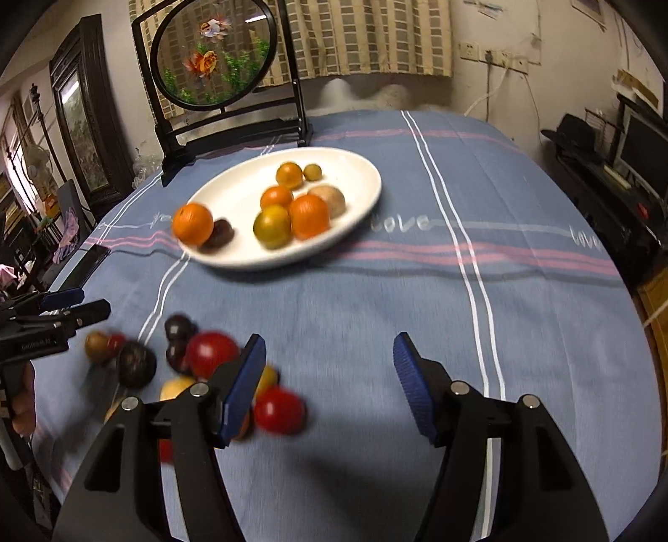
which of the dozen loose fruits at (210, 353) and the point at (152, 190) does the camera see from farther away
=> point at (152, 190)
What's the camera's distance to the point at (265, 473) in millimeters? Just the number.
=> 122
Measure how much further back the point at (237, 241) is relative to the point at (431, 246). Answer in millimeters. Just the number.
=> 45
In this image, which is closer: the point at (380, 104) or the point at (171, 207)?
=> point at (171, 207)
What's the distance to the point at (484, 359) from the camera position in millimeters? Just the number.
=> 156
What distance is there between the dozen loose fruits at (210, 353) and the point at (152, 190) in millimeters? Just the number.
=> 529
